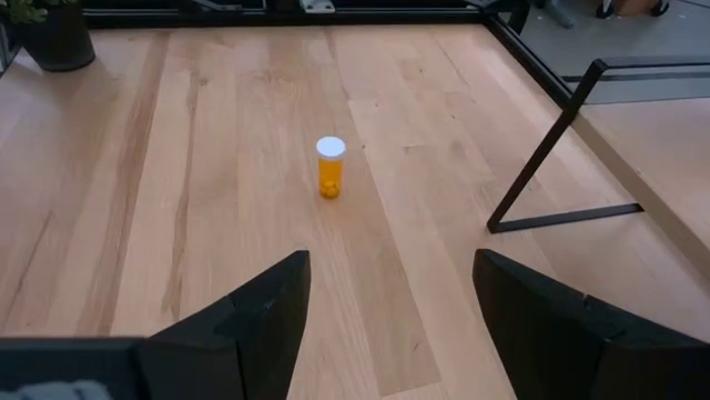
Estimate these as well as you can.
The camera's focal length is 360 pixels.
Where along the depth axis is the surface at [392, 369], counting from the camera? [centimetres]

26.5 cm

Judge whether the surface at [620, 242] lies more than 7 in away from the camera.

yes

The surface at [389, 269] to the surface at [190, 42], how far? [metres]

0.455 m

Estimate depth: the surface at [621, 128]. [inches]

9.2 in

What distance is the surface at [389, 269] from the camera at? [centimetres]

31.9 cm

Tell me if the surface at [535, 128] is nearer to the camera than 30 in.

yes

